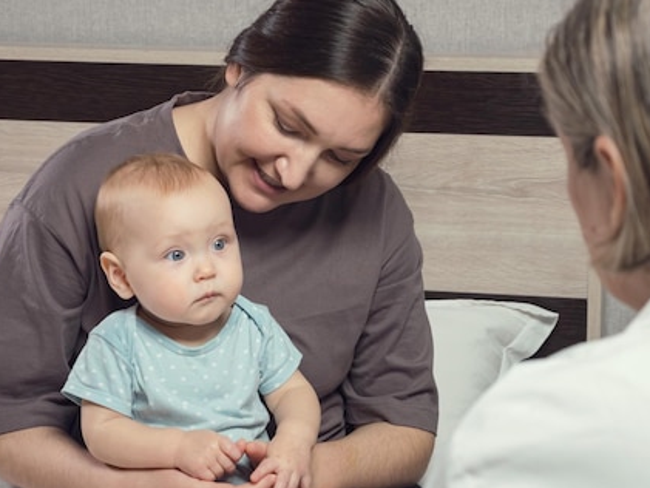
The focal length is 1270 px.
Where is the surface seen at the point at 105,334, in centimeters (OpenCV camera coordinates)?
(-26, 11, 152)

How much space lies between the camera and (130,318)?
1534mm

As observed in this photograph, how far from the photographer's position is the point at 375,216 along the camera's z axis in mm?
1787

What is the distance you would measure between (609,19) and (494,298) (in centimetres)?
144

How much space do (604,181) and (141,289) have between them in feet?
2.13

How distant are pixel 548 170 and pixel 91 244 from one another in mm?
1020

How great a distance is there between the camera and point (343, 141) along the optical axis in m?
1.57

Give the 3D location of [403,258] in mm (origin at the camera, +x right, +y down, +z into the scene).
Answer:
(112, 21, 1800)

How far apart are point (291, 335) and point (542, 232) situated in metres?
0.78

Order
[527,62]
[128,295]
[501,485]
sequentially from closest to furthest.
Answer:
[501,485]
[128,295]
[527,62]

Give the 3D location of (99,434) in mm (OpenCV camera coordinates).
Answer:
(-263, 223, 1482)

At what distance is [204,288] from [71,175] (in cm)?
26

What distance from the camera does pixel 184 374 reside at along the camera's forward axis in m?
1.51

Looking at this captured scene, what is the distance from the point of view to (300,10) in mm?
1572

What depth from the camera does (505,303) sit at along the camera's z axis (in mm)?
2319

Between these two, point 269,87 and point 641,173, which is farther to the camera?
point 269,87

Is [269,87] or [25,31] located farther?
[25,31]

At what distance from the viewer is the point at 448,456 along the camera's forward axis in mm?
897

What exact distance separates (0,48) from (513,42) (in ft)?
3.23

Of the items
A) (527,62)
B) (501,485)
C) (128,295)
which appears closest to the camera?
(501,485)

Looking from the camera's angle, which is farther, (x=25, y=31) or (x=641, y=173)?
(x=25, y=31)

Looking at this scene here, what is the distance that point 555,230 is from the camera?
2.33 m

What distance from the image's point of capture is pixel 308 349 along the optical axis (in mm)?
1715
